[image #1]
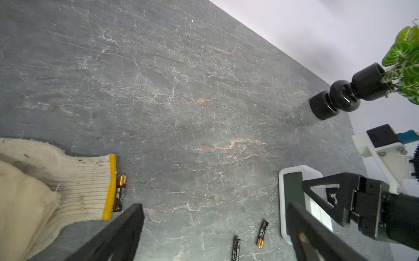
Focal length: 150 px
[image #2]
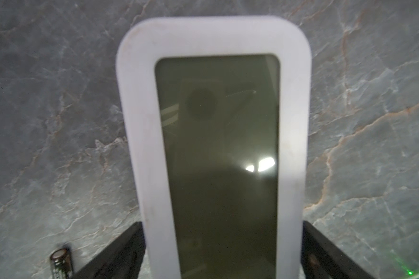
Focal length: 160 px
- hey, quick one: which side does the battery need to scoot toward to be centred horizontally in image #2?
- right
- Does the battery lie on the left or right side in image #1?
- left
